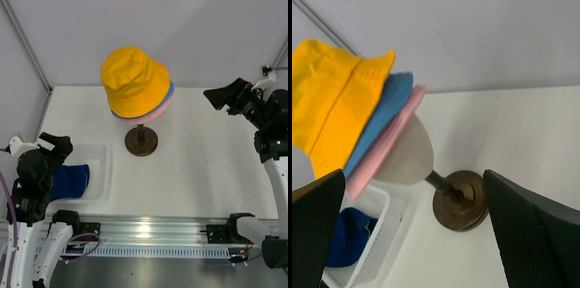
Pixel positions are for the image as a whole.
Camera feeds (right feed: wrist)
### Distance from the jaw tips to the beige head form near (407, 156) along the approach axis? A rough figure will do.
Approx. 11 centimeters.

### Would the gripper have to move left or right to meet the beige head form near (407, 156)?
Looks like left.

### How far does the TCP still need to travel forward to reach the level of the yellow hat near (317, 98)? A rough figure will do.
14 centimeters ahead.

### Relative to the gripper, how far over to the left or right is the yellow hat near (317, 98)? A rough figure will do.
My estimate is 12 centimeters to the left.

